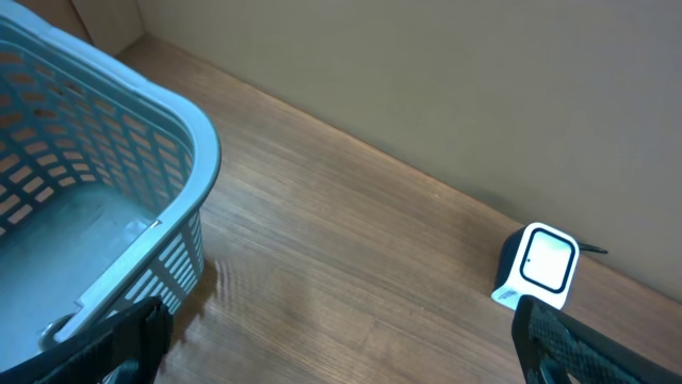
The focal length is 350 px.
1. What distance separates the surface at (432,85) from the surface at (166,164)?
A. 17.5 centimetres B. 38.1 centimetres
B
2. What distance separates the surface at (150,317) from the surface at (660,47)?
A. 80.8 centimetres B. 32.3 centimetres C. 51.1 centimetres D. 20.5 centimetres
C
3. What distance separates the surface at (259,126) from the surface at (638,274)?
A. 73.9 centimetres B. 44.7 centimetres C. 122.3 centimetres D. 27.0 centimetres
A
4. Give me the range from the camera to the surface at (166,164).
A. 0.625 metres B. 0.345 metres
B
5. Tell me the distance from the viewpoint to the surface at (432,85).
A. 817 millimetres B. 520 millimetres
B
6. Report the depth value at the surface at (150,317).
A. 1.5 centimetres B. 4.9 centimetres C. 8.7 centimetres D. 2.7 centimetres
C
